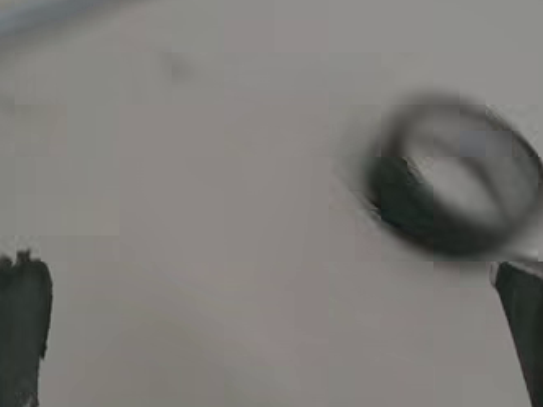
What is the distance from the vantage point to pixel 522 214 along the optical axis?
0.621 feet

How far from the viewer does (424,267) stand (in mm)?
167

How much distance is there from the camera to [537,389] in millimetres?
90

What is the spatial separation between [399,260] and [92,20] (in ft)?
0.38

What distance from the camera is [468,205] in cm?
18.7

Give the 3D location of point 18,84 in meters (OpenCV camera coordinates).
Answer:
(-0.069, -0.032, 0.172)

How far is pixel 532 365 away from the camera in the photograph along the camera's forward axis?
0.09 m

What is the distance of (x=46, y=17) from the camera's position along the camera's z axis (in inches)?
7.49

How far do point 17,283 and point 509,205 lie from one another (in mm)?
149

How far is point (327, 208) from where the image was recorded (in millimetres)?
172

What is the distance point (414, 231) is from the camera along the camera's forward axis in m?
0.17

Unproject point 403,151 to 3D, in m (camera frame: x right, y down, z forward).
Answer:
(0.038, -0.015, 0.191)

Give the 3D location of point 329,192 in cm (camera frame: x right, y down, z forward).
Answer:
(1.5, -0.3, 17.5)

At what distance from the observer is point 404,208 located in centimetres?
17.9
